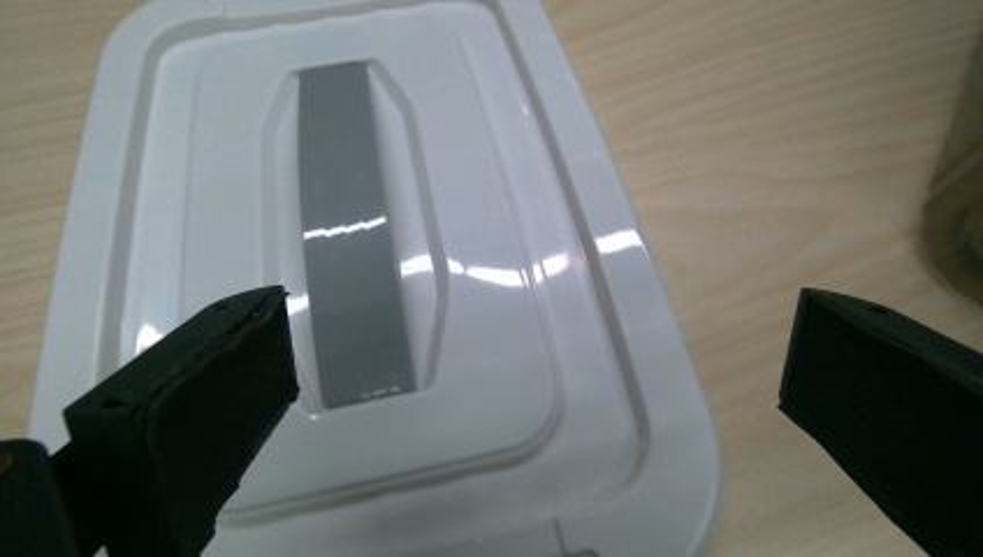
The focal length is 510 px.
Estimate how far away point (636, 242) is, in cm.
15.3
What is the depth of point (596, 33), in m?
0.21
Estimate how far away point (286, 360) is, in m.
0.08
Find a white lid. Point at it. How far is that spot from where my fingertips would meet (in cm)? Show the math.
Where the fingertips would meet: pixel (534, 312), depth ≈ 11.4 cm
White lid: pixel (488, 349), depth ≈ 14.8 cm
Ahead = object depth - fingertip depth = 14.8 - 11.4 = 3.4 cm
Right of the fingertips ≈ -1.1 cm
Down from the fingertips ≈ 1.3 cm
Straight-line distance = √(ahead² + right² + down²) = √(3.4² + (-1.1)² + 1.3²) = 3.8 cm
